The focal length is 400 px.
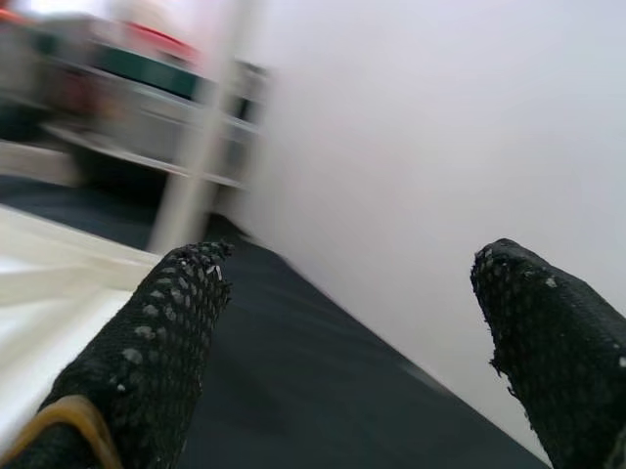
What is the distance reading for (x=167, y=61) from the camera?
2.874 feet

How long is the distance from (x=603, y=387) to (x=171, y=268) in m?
0.07

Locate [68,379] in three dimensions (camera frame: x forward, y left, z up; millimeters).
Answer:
(56, 35, -21)

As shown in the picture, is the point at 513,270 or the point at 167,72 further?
the point at 167,72

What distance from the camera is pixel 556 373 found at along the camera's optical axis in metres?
0.07

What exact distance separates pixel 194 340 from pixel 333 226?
705mm

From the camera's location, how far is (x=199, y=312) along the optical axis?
0.260ft

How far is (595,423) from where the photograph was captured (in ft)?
0.20

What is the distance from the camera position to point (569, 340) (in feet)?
0.22

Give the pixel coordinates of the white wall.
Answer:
[440,147]

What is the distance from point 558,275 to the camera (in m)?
0.07

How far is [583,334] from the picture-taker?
0.211 feet

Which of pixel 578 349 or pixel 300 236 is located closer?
pixel 578 349

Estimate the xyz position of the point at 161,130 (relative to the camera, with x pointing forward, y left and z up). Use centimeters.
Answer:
(83.5, 31.9, 21.0)

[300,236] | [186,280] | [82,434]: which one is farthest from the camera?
[300,236]

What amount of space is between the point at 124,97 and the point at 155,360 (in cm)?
92.6

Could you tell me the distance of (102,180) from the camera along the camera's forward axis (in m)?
0.84
